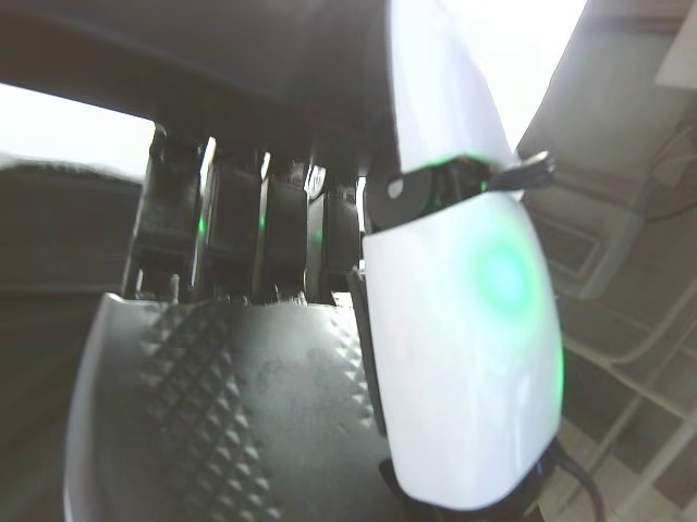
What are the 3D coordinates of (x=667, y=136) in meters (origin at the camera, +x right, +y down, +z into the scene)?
(1.459, -0.713, 1.669)

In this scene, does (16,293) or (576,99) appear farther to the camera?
(576,99)

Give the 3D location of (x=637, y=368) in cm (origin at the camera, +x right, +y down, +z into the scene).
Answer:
(152.8, 45.1, 195.5)

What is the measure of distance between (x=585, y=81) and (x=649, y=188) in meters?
0.657

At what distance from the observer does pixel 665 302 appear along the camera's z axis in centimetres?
185.1

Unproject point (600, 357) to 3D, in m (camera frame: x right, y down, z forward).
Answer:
(1.386, 0.409, 2.061)

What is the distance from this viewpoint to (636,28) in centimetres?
168.6

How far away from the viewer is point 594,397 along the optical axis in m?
2.080

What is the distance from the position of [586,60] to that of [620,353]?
63.00 inches

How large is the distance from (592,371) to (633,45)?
67.60 inches

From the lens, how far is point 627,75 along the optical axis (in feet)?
5.681

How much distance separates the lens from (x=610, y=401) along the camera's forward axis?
2035 mm

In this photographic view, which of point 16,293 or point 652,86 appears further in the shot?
point 652,86

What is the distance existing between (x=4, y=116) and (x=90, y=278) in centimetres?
30.4

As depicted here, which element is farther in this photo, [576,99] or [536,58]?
[576,99]

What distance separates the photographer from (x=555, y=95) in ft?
6.474

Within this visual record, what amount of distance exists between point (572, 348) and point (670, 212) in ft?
2.870

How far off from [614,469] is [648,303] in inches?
37.05

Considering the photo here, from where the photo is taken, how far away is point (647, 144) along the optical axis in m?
1.723

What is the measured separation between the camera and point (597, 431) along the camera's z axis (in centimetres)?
205.6

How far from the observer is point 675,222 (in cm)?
176.9
